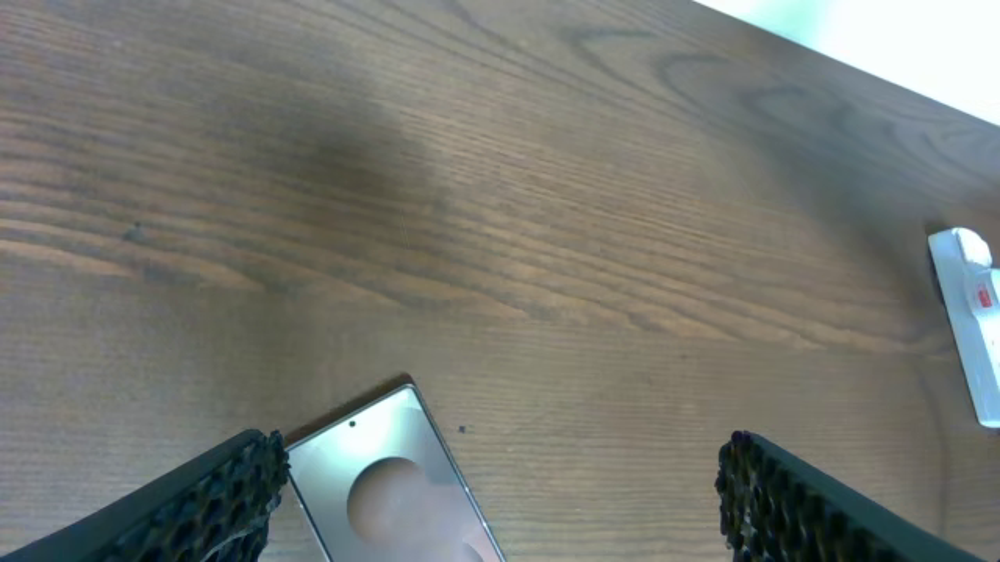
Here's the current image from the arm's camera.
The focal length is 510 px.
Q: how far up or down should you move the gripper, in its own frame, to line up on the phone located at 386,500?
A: Down 14.7 cm.
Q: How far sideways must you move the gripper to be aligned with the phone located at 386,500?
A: Left 6.1 cm.
